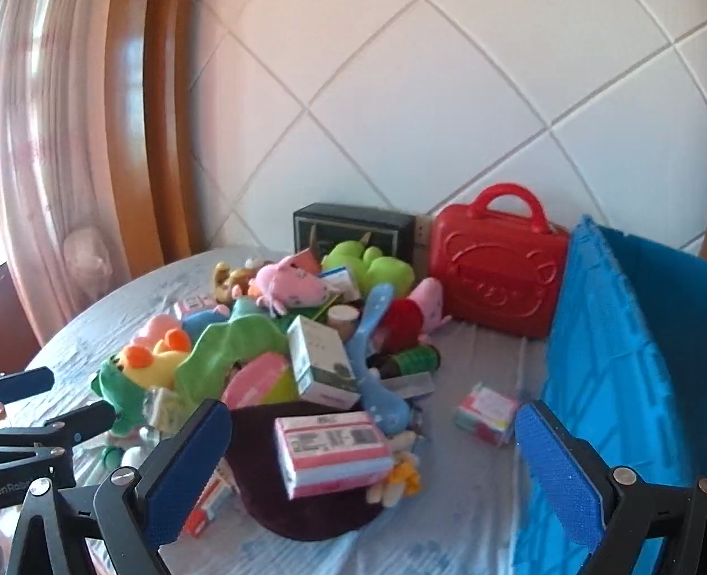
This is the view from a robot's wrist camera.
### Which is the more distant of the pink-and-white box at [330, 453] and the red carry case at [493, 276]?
the red carry case

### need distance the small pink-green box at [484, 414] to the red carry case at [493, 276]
0.289 m

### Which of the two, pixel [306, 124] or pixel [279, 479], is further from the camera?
pixel [306, 124]

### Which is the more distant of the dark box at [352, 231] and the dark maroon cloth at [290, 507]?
the dark box

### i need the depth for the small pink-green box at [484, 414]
0.448 m

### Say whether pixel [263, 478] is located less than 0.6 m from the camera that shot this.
yes

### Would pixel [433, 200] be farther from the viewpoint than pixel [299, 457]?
yes

